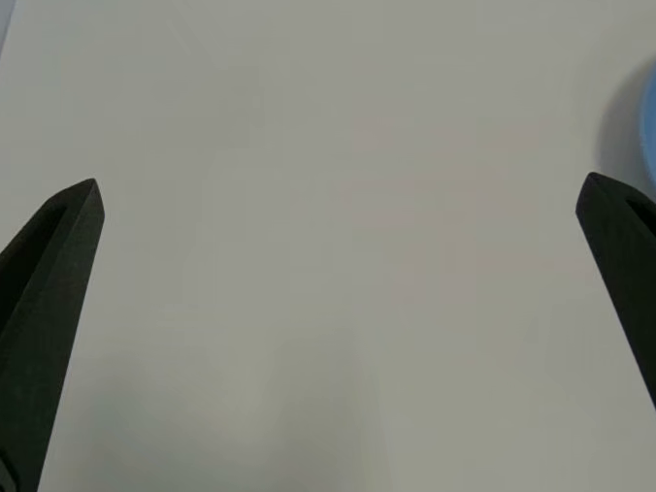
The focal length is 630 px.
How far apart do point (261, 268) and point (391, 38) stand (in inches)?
7.34

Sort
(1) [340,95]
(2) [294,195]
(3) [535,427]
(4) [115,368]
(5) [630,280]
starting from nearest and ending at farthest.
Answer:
(5) [630,280]
(3) [535,427]
(4) [115,368]
(2) [294,195]
(1) [340,95]

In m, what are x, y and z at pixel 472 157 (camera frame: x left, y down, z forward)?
(-0.080, -0.050, 0.352)

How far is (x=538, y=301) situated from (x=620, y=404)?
0.056 metres

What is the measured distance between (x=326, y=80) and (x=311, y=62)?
0.89 inches

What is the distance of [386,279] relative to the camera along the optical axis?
32.3cm

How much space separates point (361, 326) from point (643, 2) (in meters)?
0.270

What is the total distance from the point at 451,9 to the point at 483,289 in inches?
8.34

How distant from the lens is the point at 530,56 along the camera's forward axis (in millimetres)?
383

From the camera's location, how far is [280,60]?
42.9 cm

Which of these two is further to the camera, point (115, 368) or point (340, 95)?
point (340, 95)

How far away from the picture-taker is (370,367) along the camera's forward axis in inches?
11.84

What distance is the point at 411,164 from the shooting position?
1.176 ft

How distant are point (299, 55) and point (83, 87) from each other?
0.168m

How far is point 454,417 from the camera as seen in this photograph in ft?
0.920

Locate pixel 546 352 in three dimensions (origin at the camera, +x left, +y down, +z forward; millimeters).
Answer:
(-98, 48, 287)

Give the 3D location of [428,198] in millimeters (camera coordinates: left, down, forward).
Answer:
(-54, -26, 344)

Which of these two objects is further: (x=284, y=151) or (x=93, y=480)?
(x=284, y=151)

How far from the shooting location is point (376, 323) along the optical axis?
0.312 meters

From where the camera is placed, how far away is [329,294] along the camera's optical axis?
12.82 inches

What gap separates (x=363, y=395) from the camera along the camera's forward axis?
11.57 inches

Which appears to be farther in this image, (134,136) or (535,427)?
(134,136)

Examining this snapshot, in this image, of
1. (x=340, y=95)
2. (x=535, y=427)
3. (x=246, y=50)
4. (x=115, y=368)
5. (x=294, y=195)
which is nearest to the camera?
(x=535, y=427)
